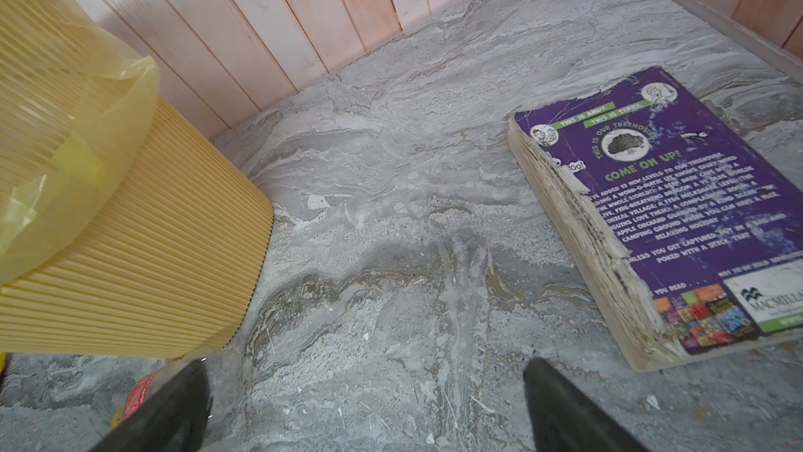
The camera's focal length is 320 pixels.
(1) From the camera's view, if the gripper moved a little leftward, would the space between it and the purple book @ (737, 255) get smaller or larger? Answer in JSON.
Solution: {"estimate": "larger"}
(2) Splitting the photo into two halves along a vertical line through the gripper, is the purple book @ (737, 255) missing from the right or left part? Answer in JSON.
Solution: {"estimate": "left"}
